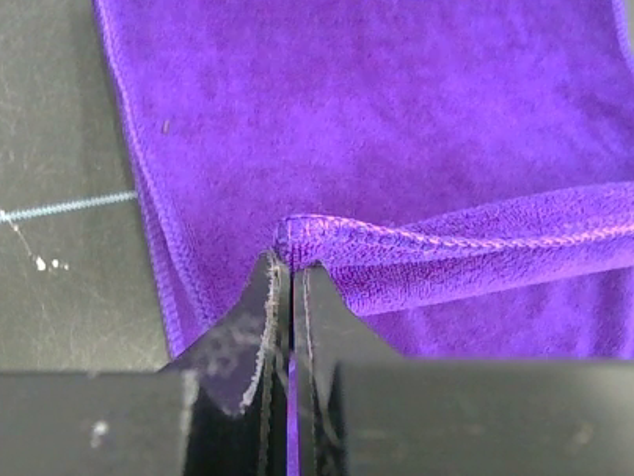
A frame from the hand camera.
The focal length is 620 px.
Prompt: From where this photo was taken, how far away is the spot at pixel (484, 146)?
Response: Around 13.2in.

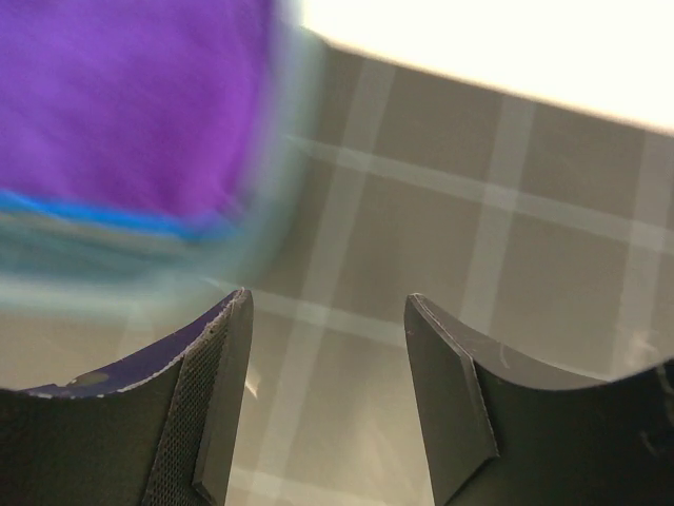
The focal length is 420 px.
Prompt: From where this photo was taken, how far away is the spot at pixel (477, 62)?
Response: Around 11.8in.

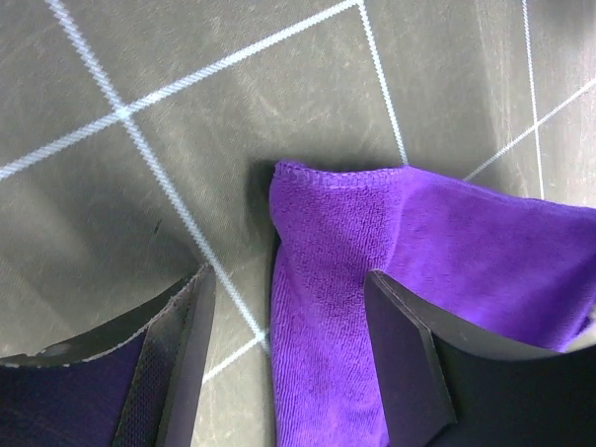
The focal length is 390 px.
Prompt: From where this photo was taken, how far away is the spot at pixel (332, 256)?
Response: Around 6.1in.

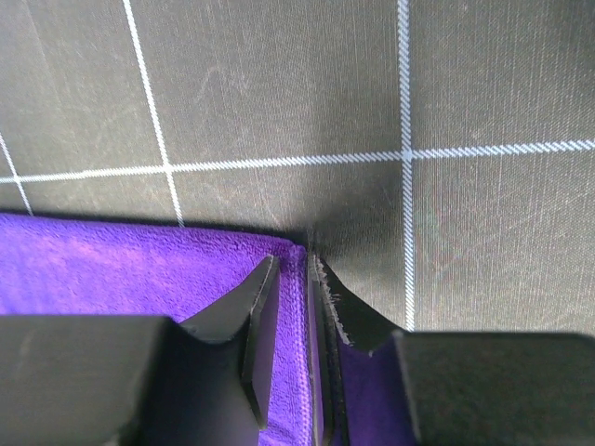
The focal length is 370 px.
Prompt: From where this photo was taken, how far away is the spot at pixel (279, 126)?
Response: Around 5.5in.

